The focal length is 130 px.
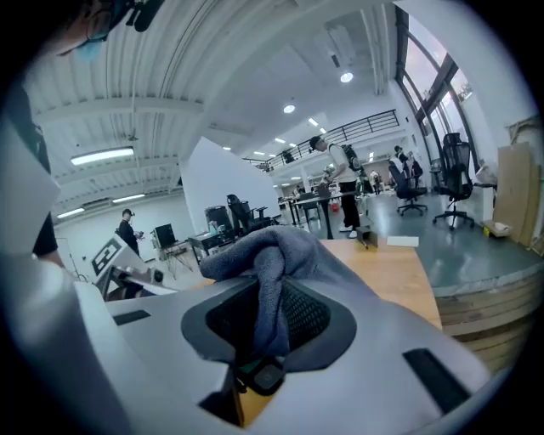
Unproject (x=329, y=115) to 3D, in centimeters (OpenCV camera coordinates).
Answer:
(278.1, -485.1, 501.6)

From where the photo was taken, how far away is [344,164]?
1519 millimetres

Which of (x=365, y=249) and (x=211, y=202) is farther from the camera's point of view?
(x=211, y=202)

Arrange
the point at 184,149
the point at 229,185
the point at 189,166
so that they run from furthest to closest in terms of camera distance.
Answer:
the point at 229,185
the point at 189,166
the point at 184,149

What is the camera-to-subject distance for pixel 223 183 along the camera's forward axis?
3.761 meters

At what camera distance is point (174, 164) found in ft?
9.033

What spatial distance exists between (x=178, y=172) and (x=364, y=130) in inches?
284.50

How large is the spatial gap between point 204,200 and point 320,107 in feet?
21.468

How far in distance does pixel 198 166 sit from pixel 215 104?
82.80 inches

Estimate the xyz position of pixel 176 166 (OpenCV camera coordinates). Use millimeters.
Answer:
(-2720, -1354, 3022)

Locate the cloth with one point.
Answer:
(263, 254)

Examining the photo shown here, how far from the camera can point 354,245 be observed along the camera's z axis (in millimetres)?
675

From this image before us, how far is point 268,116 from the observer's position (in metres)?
5.541

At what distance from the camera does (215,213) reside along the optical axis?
10.549 ft

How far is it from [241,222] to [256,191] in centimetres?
288.4

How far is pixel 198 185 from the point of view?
303.4 cm

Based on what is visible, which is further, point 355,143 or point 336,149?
point 355,143

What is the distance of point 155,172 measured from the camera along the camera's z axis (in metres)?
3.081
